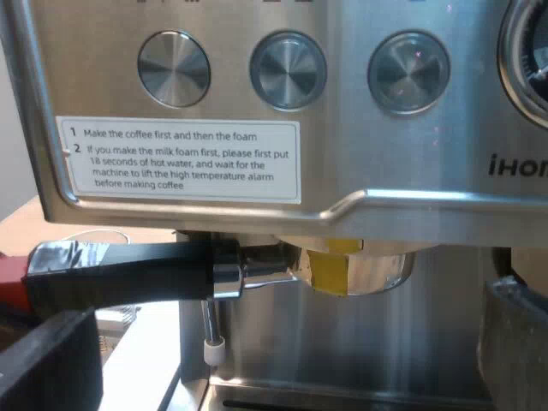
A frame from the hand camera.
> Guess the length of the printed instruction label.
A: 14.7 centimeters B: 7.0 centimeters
B: 7.0 centimeters
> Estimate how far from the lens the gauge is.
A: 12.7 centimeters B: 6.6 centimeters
A: 12.7 centimeters
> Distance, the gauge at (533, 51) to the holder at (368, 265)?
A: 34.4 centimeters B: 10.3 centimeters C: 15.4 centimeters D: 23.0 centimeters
B: 10.3 centimeters
